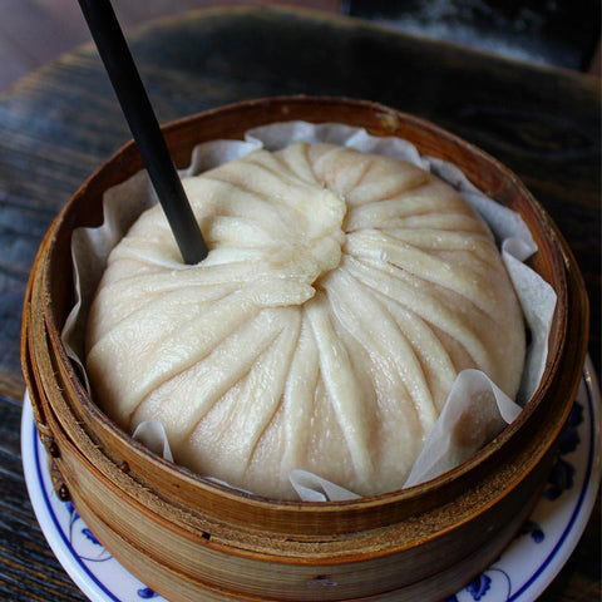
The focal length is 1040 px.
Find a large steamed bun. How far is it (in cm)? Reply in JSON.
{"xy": [305, 320], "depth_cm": 30.1}
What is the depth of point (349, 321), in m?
0.302
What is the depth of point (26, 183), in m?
0.439
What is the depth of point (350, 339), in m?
0.300
